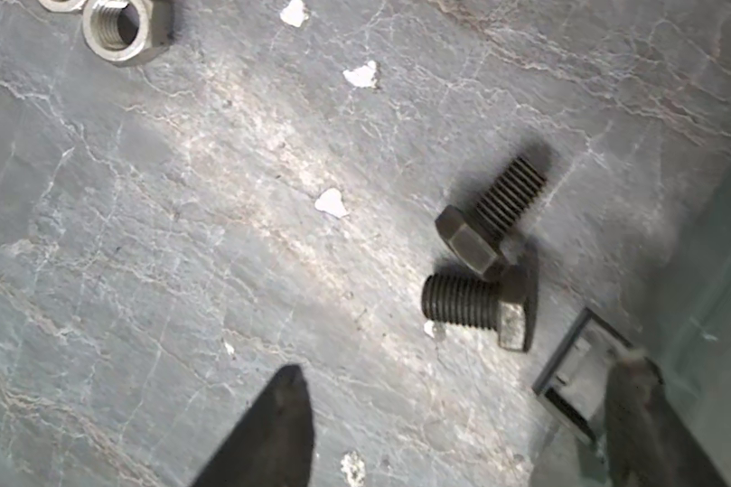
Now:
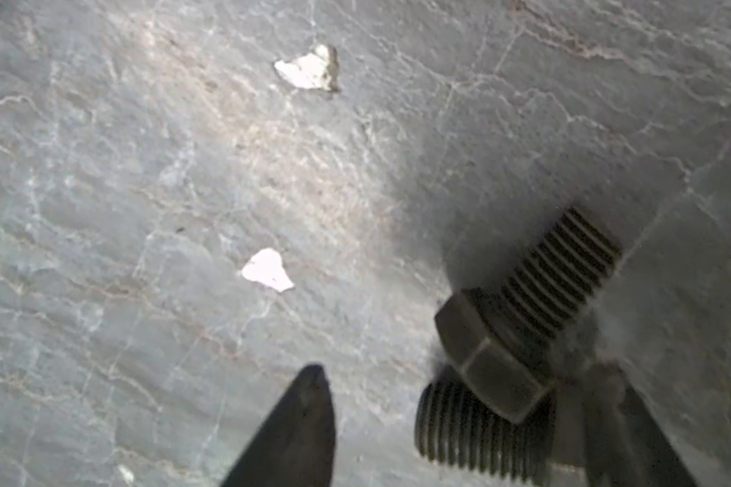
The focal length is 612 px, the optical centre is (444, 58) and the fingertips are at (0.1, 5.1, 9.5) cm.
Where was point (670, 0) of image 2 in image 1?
[574, 35]
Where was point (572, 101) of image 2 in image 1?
[519, 95]
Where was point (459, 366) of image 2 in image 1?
[448, 245]
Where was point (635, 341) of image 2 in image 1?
[561, 249]
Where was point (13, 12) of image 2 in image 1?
[188, 40]
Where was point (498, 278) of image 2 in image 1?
[475, 206]
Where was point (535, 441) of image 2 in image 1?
[493, 294]
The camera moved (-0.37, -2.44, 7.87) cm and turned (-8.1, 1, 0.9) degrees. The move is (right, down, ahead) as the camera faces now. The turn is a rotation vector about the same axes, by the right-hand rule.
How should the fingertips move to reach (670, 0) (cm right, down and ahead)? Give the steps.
In image 1: (574, 35)
Lens distortion: small
With the camera's turn undone = (574, 35) rotated by (8.1, -1, -0.9) degrees = (564, -54)
Shift in x = 564 - 670 = -106 px
Pixels from centre = 564 - 444 = 120 px
Depth = (focal length · move right - pixels from centre · move ahead) / shift = (612 · (-0.37) - 120 · 7.87) / (-106) = (-226.44 - 944.4) / (-106) = -1170.84 / (-106) = 11.0 cm
Right of the camera = (x - centre x) · depth / focal length = (670 - 444) · 11.0 / 612 = 4.1 cm
Down from the camera = (y - centre y) · depth / focal length = (0 - 58) · 11.0 / 612 = -1.0 cm
From the fingertips = (right, down, depth) - fingertips = (4.1, -1.0, 11.0) - (0.1, 5.1, 9.5) = (4.0, -6.1, 1.5) cm
Would the fingertips close on that exact spot? no
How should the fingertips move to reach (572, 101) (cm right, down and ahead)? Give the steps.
In image 1: (519, 95)
Lens distortion: small
With the camera's turn undone = (519, 95) rotated by (8.1, -1, -0.9) degrees = (508, 7)
Shift in y = 7 - 101 = -94 px
Pixels from centre = 7 - 58 = -51 px
Depth = (focal length · move down - pixels from centre · move ahead) / shift = (612 · (-2.44) - (-51) · 7.87) / (-94) = (-1493.28 - (-401.37)) / (-94) = -1091.91 / (-94) = 11.6 cm
Right of the camera = (x - centre x) · depth / focal length = (572 - 444) · 11.6 / 612 = 2.4 cm
Down from the camera = (y - centre y) · depth / focal length = (101 - 58) · 11.6 / 612 = 0.8 cm
From the fingertips = (right, down, depth) - fingertips = (2.4, 0.8, 11.6) - (0.1, 5.1, 9.5) = (2.3, -4.3, 2.1) cm
Would the fingertips close on that exact spot? no
